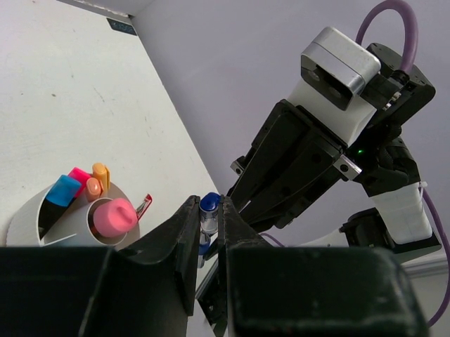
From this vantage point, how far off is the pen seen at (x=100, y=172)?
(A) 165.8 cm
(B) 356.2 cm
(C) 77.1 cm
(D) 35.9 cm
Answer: (D)
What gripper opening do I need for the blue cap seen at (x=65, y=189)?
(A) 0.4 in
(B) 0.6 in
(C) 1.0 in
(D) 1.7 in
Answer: (C)
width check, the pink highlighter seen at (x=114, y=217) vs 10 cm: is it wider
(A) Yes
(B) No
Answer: (B)
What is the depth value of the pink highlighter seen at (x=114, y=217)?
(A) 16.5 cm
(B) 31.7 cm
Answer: (B)
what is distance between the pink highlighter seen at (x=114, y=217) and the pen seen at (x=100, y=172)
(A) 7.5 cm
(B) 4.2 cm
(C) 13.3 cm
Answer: (A)
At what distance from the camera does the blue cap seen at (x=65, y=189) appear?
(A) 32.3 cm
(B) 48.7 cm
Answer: (A)
